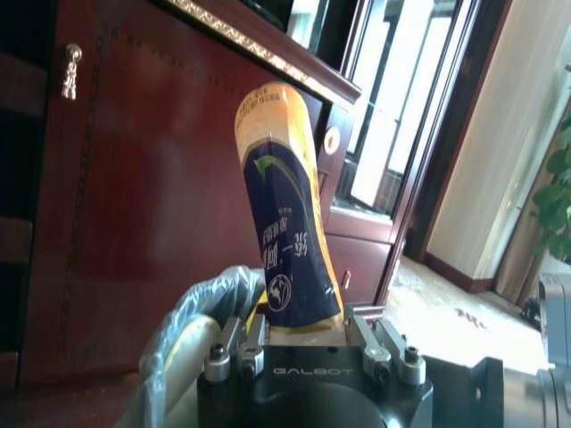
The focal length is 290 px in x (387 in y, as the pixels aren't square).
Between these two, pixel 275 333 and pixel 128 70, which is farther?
pixel 128 70

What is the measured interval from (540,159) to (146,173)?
3.072 meters

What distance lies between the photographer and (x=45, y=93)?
0.371m

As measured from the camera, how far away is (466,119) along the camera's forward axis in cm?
237.3

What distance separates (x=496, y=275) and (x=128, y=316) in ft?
10.156

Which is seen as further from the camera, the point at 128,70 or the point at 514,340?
the point at 514,340

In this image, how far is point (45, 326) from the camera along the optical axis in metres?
0.451

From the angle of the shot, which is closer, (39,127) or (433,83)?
(39,127)

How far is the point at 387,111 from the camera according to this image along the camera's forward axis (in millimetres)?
1006

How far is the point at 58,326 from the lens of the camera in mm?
460

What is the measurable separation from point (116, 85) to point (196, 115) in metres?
0.119

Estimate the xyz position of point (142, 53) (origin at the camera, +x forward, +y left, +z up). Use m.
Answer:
(0.417, 0.212, 0.176)

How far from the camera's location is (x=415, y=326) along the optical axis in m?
1.356

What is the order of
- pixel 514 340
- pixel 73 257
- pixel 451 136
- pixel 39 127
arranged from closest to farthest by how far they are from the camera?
pixel 39 127, pixel 73 257, pixel 514 340, pixel 451 136

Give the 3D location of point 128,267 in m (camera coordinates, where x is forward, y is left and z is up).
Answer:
(0.495, 0.276, -0.066)

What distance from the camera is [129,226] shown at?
18.76 inches

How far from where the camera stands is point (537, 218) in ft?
7.691

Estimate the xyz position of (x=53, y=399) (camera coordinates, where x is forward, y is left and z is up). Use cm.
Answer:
(48.1, 39.3, -22.9)

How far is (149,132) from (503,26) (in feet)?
9.271

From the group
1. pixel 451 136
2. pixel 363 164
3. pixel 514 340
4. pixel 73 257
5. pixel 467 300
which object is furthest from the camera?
pixel 451 136

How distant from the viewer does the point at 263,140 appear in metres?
0.214

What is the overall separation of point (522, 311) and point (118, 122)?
299.8 cm

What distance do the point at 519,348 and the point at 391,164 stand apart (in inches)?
51.49
